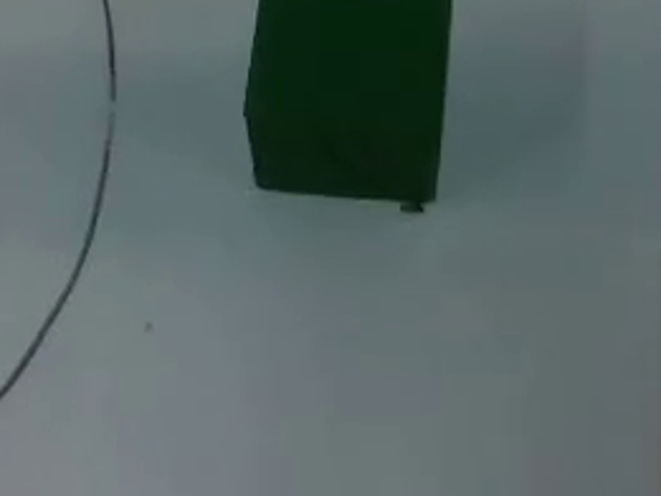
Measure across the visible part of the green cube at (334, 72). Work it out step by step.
True size ~ 4.7 cm
Edge pixels: (251, 66), (443, 82)
Apparent size = sqrt((443 - 251)**2 + (82 - 66)**2) = 193 px
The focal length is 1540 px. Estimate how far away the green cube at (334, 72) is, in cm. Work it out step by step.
Depth = focal length * true size / apparent size = 1540 * 4.7 / 193 = 37.5 cm
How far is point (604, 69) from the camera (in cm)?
43.2
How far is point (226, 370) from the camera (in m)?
0.399
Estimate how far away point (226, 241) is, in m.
0.414
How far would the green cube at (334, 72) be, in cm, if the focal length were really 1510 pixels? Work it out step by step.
Depth = focal length * true size / apparent size = 1510 * 4.7 / 193 = 36.8 cm
